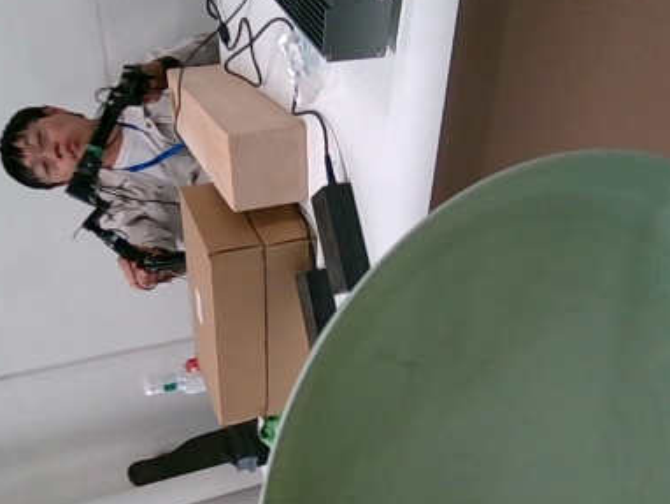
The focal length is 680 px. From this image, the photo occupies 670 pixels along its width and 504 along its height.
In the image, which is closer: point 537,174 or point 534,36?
point 537,174

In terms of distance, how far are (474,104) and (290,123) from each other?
13.99 inches

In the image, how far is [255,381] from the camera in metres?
0.882

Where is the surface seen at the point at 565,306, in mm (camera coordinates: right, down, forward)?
(62, 15, 187)

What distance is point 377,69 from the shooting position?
57.8 centimetres

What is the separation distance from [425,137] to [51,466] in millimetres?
2318

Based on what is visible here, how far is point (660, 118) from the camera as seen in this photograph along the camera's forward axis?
30.8 centimetres

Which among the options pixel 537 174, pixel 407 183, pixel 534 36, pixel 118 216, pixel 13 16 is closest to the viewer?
pixel 537 174

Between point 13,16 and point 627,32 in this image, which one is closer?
point 627,32

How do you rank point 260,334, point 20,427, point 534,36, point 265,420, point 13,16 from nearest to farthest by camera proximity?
point 534,36, point 260,334, point 265,420, point 13,16, point 20,427

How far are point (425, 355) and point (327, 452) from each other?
35 mm

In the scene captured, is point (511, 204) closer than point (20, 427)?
Yes

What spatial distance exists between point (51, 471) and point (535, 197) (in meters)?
2.591

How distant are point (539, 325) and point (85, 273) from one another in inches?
85.47

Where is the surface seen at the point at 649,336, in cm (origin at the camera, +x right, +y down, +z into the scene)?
(8.9, 2.4, 19.5)

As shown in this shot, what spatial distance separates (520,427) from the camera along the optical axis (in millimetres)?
191

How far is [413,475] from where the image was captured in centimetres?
18.0

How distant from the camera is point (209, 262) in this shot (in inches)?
30.43

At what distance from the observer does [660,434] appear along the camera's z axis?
0.202 metres

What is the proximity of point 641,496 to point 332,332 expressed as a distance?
4.66 inches

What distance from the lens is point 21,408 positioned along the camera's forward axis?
225.1cm

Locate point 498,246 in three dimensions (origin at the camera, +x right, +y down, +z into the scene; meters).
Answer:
(0.041, -0.001, 0.173)

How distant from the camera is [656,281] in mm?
190
